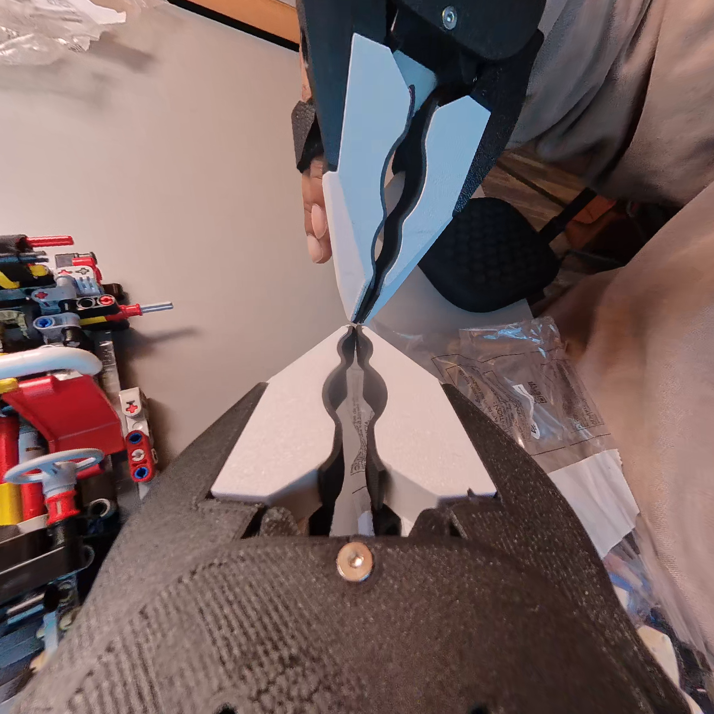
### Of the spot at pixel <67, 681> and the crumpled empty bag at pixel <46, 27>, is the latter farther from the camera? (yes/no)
yes

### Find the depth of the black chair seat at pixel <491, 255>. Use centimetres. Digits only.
29.3

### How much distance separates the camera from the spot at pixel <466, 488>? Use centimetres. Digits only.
6.6

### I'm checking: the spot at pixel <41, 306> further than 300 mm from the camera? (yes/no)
no

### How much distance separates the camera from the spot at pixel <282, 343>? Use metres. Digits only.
0.204

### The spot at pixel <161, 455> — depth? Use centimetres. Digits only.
15.4

